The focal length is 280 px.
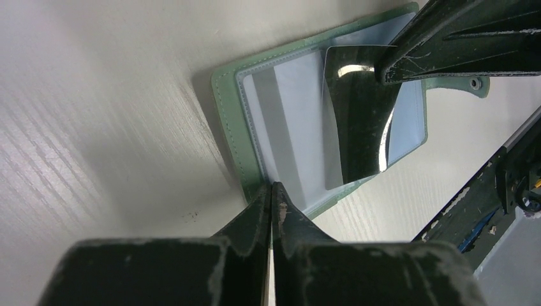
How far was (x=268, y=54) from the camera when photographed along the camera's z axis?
0.138 metres

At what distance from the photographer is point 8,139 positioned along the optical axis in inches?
3.85

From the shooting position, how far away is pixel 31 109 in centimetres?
9.9

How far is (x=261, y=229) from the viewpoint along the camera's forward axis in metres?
0.085

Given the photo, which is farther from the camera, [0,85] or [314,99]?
[314,99]

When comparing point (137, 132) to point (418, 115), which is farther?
point (418, 115)

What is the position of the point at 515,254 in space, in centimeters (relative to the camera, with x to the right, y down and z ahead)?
(33.1, 13.8, 37.5)

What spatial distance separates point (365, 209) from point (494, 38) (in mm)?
127

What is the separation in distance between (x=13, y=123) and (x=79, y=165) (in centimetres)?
2.5

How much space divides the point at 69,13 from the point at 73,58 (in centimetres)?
1.6

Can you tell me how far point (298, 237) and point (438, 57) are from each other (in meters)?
0.128

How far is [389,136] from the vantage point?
184 millimetres

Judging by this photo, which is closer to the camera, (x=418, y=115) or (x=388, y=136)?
(x=388, y=136)

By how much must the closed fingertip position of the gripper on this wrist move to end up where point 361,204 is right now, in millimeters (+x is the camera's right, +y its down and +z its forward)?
(65, 18, 50)

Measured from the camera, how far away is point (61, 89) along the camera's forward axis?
0.336 feet

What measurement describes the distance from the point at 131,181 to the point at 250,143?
5.7 cm

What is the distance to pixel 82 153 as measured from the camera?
10.9 cm

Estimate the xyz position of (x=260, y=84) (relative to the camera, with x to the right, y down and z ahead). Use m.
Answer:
(-0.007, -0.035, 0.137)

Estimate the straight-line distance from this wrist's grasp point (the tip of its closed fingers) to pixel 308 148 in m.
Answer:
0.032

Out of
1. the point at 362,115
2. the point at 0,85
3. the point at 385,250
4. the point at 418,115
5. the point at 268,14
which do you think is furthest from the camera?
the point at 418,115

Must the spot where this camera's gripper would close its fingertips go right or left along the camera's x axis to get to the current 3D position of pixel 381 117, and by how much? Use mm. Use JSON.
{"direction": "right", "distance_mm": 69}

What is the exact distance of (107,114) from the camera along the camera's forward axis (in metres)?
0.111

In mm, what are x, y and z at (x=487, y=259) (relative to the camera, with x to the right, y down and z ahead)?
(256, 128, 329)

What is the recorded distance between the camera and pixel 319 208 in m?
0.173

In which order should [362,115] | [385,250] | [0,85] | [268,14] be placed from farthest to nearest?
1. [362,115]
2. [268,14]
3. [0,85]
4. [385,250]

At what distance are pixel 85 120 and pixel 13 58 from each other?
0.093 ft

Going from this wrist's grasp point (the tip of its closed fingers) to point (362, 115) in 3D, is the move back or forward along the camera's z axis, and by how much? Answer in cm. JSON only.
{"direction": "forward", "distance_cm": 1.9}
